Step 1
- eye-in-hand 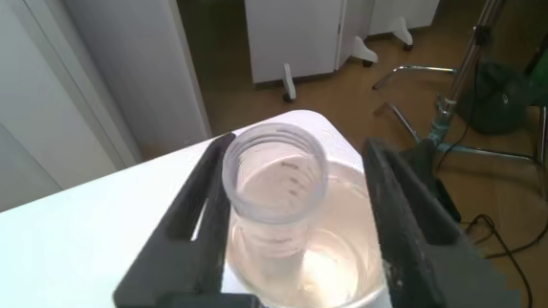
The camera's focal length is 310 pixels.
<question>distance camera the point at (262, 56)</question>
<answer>About 1.37 meters.</answer>
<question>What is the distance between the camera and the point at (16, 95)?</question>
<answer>About 0.75 meters.</answer>
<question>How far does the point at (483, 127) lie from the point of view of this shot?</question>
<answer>About 1.20 meters.</answer>
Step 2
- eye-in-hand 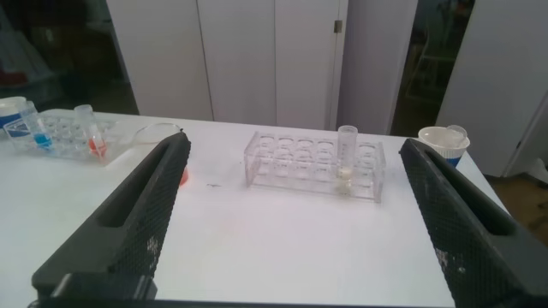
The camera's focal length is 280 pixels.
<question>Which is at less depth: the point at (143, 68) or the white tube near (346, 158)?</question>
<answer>The white tube near (346, 158).</answer>
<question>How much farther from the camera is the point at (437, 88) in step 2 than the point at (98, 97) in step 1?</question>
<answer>1.85 meters.</answer>
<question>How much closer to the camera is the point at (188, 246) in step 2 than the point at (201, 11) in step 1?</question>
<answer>1.64 meters.</answer>
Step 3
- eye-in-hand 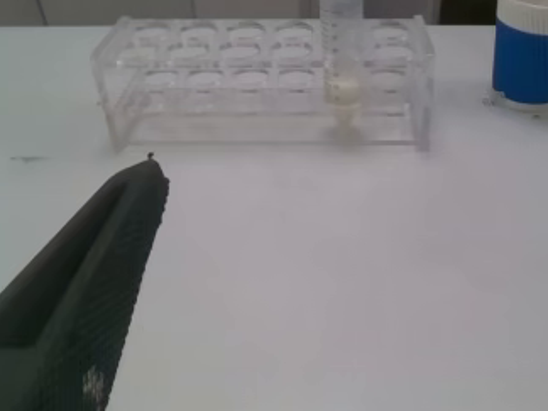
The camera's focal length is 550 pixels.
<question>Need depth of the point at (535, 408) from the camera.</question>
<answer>About 0.24 meters.</answer>
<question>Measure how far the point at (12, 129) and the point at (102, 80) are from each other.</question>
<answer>About 0.11 meters.</answer>
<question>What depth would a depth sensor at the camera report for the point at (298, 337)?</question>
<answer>About 0.28 meters.</answer>
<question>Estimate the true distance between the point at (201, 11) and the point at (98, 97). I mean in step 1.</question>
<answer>About 1.51 meters.</answer>
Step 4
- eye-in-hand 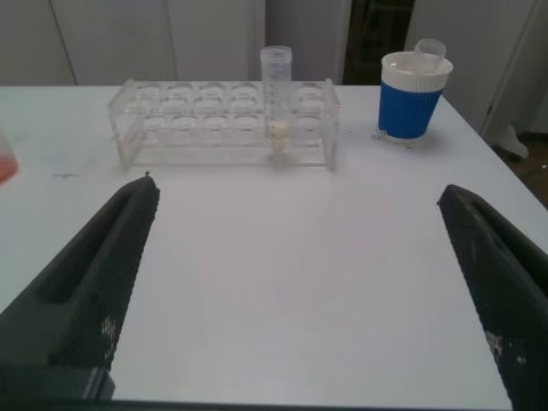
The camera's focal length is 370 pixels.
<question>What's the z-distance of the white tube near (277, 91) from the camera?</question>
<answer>About 0.37 meters.</answer>
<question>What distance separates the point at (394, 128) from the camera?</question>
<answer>About 0.45 meters.</answer>
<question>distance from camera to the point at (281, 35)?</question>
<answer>About 1.21 meters.</answer>
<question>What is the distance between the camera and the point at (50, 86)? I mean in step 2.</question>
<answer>About 3.09 meters.</answer>
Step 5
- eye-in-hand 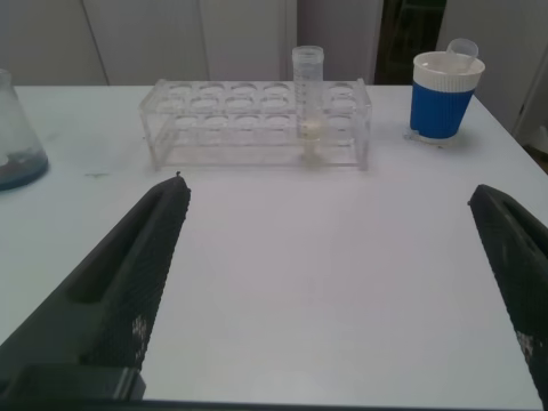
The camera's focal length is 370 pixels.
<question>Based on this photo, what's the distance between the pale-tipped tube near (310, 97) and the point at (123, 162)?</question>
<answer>About 0.23 meters.</answer>
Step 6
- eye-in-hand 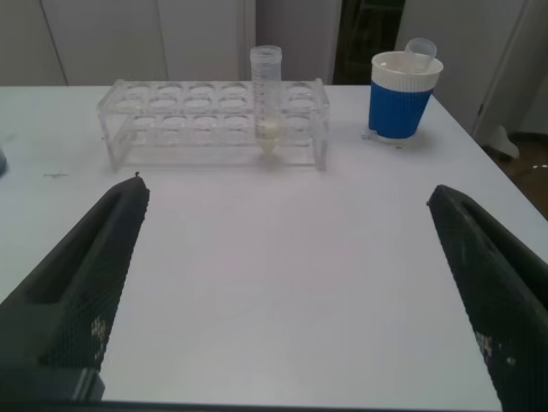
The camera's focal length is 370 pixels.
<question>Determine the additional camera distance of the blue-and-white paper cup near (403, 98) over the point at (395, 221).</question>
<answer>About 0.07 meters.</answer>
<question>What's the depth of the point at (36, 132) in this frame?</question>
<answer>About 0.47 meters.</answer>
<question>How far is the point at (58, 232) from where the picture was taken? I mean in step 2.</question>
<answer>About 0.43 meters.</answer>
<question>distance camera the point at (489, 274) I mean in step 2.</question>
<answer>About 0.07 meters.</answer>
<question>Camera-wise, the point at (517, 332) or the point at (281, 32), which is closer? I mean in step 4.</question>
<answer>The point at (517, 332).</answer>
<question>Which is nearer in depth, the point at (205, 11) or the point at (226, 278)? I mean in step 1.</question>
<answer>The point at (226, 278).</answer>
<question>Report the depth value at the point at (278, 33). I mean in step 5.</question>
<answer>About 1.03 meters.</answer>
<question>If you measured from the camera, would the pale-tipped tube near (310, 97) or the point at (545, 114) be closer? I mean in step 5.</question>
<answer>The pale-tipped tube near (310, 97).</answer>
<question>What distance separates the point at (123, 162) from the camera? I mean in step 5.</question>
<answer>About 0.44 meters.</answer>
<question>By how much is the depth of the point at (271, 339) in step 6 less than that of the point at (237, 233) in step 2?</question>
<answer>0.17 meters.</answer>
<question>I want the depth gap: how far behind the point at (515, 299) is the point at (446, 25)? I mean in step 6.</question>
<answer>About 1.33 meters.</answer>
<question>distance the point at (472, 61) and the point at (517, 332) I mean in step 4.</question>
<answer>About 1.66 meters.</answer>
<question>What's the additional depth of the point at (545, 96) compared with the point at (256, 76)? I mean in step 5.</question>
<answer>About 0.28 meters.</answer>
